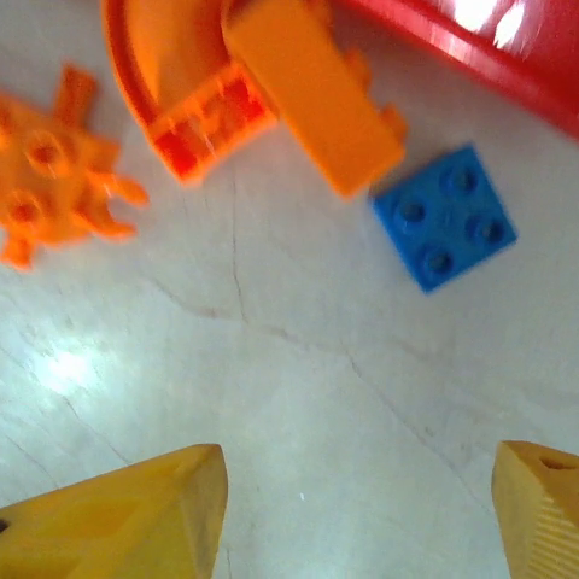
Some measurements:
- In pixel coordinates, is x of the flat blue lego near x=444, y=218 minus x of the orange arch negative or positive?
- Positive.
- If x increases rightward in the image, is the image x of the flat blue lego near x=444, y=218 minus the image x of the orange arch negative or positive?
- Positive.
